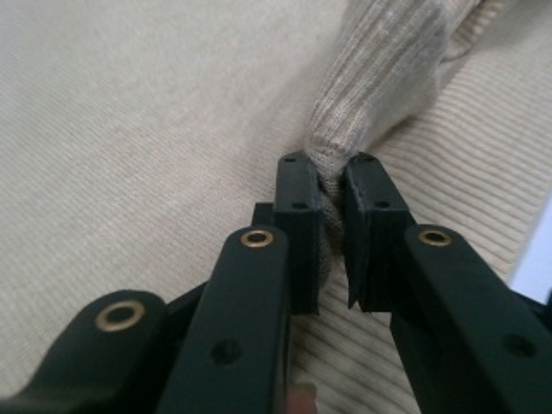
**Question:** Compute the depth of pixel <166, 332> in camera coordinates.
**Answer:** approx. 6 cm

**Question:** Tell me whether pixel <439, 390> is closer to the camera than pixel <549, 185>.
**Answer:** yes

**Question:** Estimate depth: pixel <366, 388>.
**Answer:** approx. 10 cm

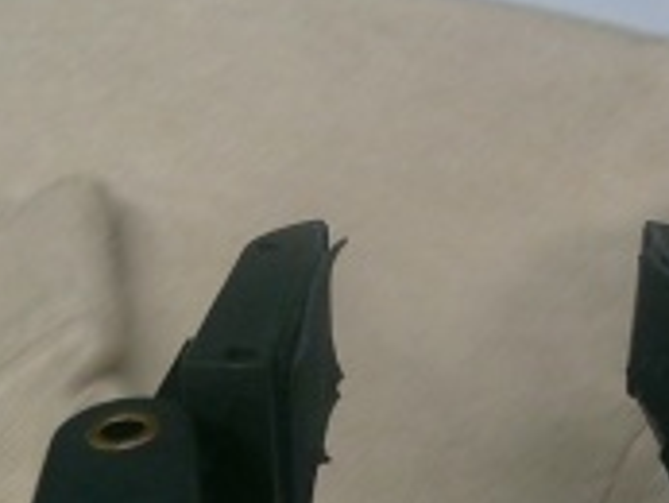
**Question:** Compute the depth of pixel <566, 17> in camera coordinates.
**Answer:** approx. 25 cm

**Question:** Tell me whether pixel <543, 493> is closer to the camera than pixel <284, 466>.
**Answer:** no

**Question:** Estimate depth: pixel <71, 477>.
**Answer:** approx. 7 cm

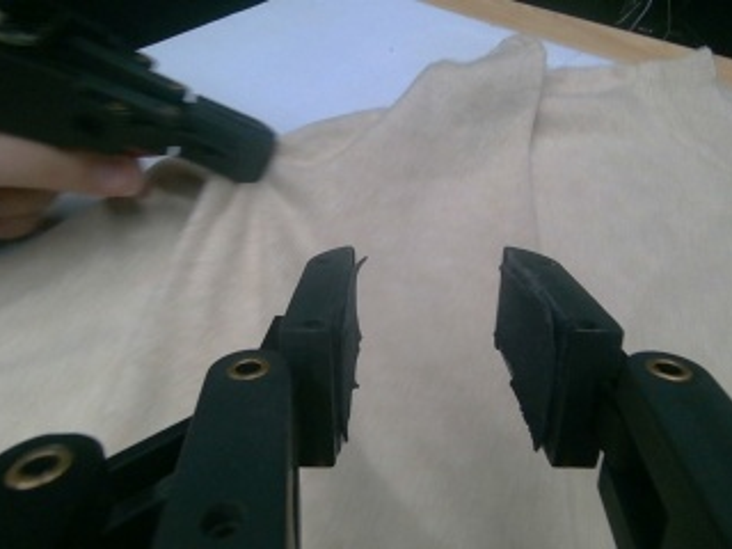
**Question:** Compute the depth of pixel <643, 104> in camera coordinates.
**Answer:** approx. 28 cm

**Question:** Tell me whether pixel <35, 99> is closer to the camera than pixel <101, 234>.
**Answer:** yes

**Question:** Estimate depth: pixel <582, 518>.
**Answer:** approx. 14 cm

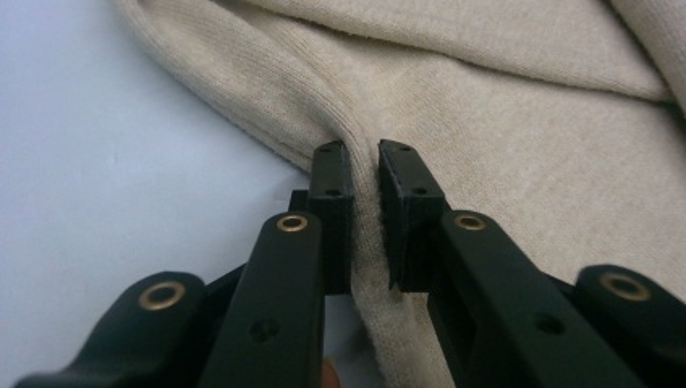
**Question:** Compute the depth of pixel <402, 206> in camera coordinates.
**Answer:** approx. 8 cm

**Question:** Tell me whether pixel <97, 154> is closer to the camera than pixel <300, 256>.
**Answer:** no

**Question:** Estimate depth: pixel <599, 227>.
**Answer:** approx. 10 cm

